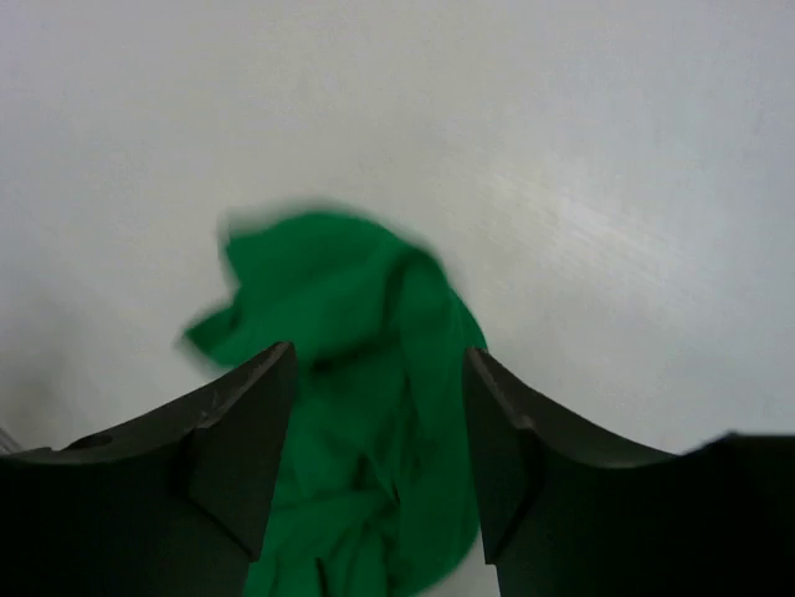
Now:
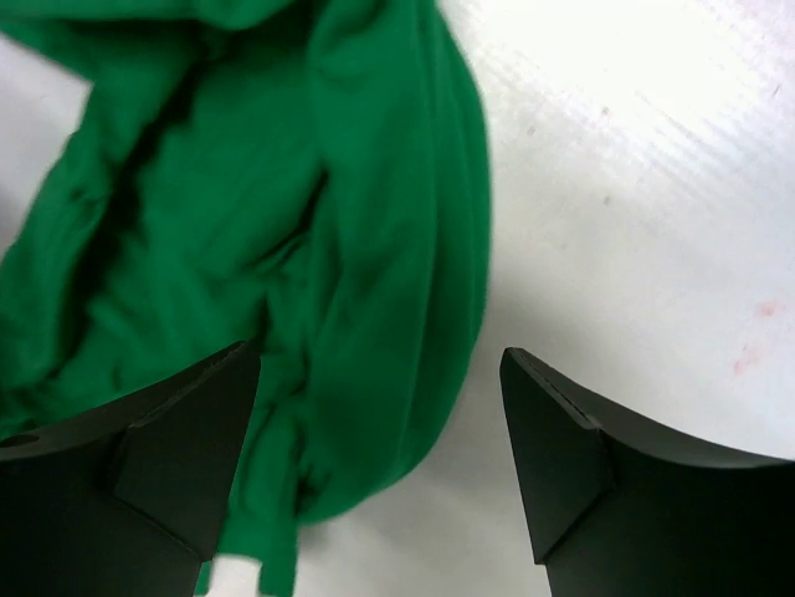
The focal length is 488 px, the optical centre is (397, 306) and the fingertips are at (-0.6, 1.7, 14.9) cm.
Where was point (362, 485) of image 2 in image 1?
[431, 572]
